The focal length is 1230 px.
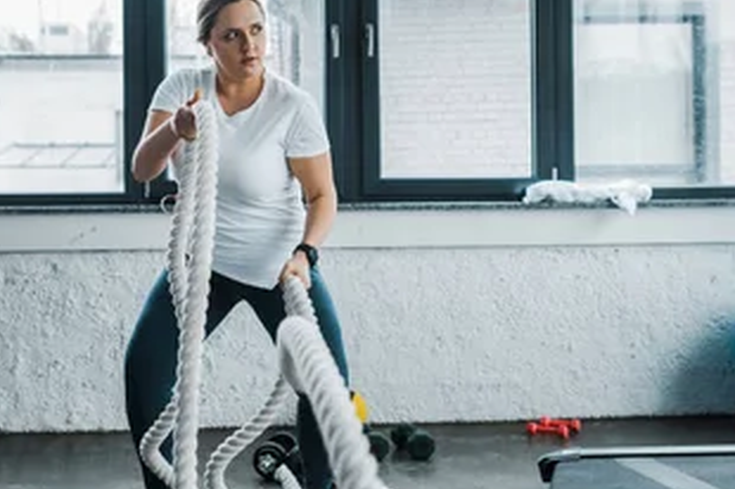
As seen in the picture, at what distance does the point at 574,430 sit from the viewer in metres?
4.24

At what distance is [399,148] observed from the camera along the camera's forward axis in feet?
14.9

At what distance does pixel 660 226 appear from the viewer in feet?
14.8

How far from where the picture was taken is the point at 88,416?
4298mm

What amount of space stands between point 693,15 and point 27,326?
2.70 m

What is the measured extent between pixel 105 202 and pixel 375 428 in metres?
1.27

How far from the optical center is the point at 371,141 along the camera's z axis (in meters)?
4.51

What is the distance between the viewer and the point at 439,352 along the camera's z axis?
4441 mm

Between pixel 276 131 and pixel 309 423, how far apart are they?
0.68 m

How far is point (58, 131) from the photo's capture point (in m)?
4.42

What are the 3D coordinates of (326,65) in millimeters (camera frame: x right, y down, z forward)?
(-153, -658, 4488)

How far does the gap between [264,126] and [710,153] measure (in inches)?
94.8

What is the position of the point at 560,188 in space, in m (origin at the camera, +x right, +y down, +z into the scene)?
(0.70, -0.20, 4.45)

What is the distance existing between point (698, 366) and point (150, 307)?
247cm

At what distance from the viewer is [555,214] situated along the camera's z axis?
4.46 meters

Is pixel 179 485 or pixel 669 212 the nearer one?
pixel 179 485

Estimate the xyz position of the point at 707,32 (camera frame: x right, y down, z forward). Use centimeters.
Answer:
(127, -80, 464)

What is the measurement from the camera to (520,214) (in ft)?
14.6

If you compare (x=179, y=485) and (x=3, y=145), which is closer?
(x=179, y=485)

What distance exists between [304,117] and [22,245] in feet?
5.93

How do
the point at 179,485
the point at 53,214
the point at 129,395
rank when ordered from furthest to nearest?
the point at 53,214 > the point at 129,395 > the point at 179,485

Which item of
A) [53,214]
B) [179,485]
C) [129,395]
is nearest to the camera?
[179,485]

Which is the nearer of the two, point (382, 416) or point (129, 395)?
point (129, 395)
